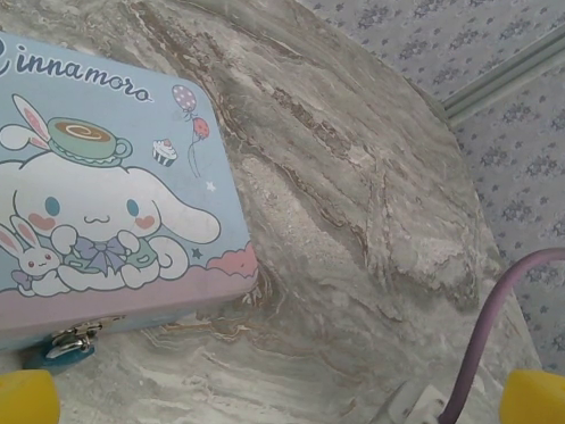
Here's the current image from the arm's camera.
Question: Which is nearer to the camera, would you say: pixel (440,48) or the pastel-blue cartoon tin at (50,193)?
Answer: Looks like the pastel-blue cartoon tin at (50,193).

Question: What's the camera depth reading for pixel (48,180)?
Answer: Depth: 176 mm.

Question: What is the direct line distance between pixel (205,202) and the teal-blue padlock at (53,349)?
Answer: About 97 mm, straight-line.

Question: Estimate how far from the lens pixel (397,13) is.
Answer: It's about 693 mm away.

